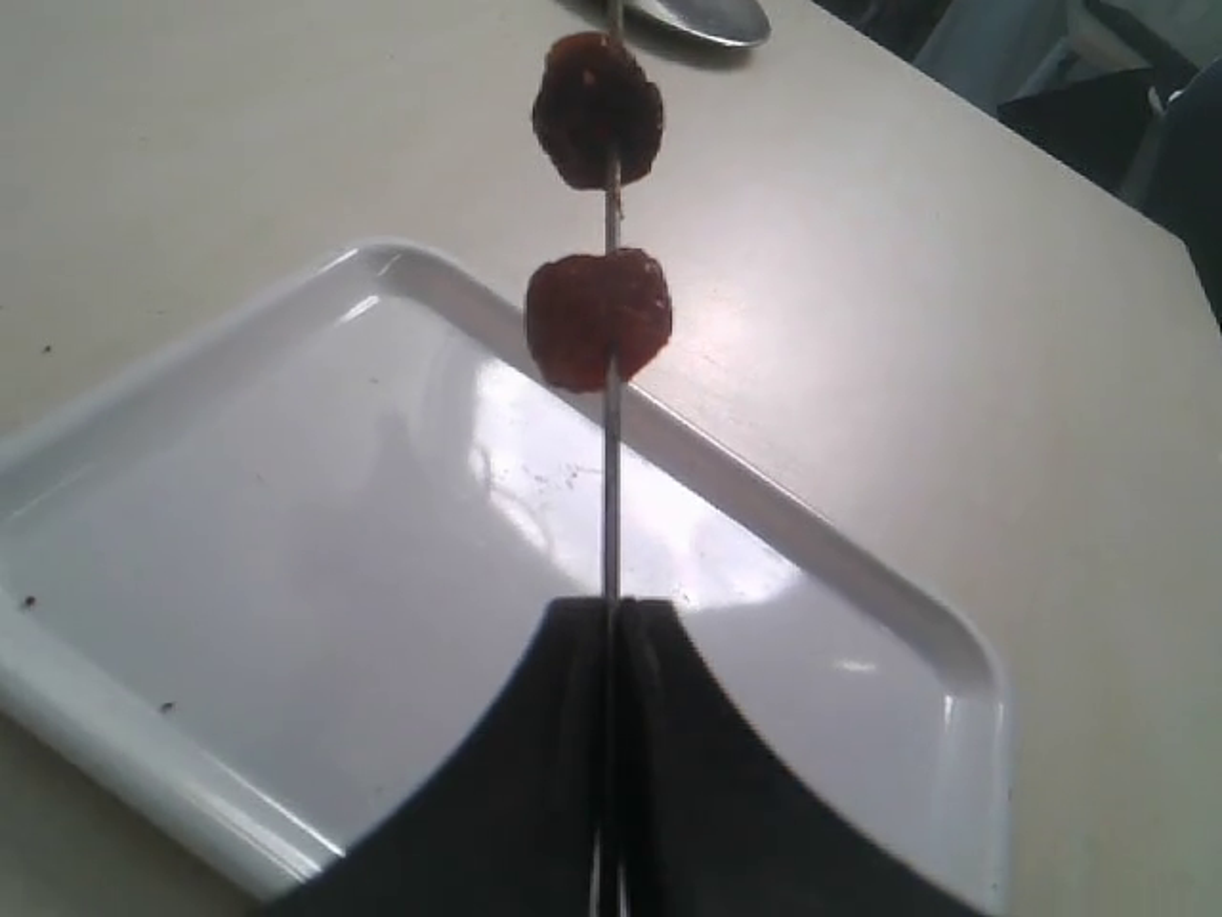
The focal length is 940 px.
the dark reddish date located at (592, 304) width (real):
2.1 cm
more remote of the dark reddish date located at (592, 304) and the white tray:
the white tray
